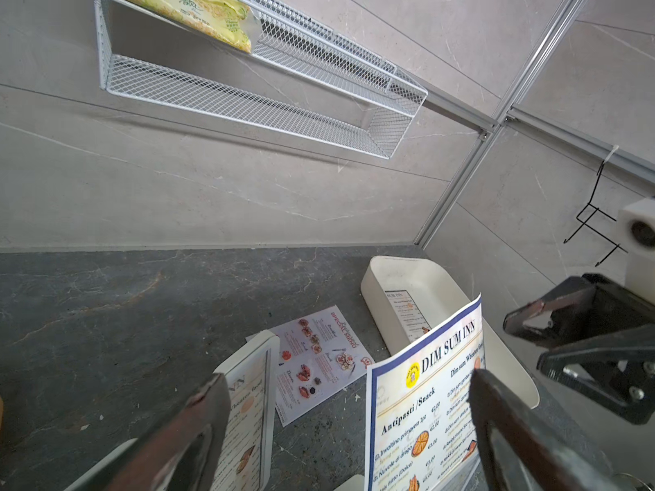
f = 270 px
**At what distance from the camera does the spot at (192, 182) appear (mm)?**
Close to 516 millimetres.

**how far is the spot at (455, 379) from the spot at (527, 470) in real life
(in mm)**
Roughly 128 millimetres.

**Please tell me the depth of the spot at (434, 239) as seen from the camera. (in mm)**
It's roughly 964 millimetres from the lens.

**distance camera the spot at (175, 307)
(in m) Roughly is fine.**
0.47 metres, roughly.

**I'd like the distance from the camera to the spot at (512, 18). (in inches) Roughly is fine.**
Somewhere near 23 inches.

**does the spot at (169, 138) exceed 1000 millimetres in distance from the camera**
no

